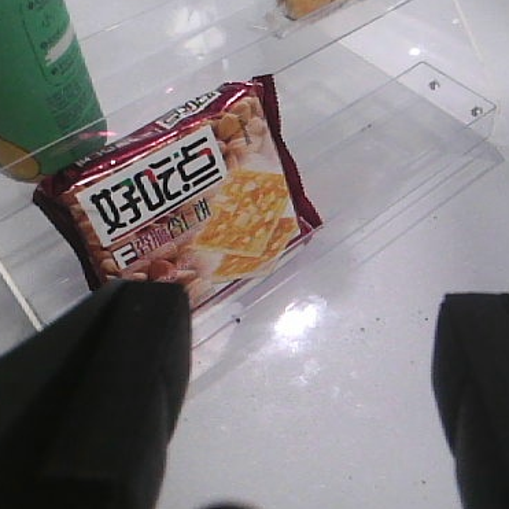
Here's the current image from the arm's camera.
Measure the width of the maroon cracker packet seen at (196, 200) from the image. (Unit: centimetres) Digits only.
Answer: 13.6
